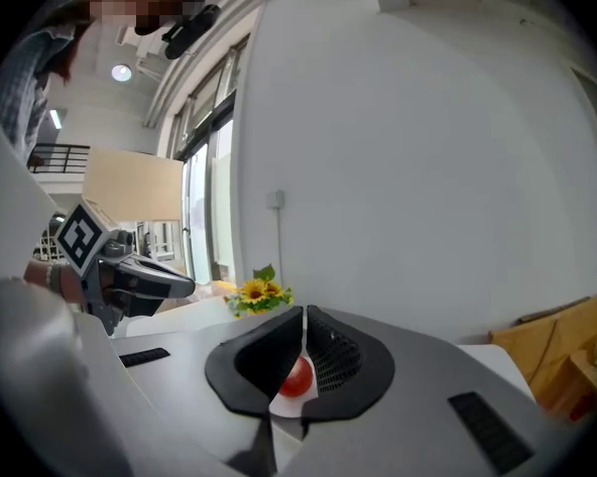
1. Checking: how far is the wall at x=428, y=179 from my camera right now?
389 millimetres.
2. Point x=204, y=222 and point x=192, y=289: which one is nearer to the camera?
Point x=192, y=289.
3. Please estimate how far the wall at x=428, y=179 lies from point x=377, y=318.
531 millimetres.
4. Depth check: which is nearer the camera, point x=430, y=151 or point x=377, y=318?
Point x=430, y=151.
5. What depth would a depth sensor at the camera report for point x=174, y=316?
526 millimetres.
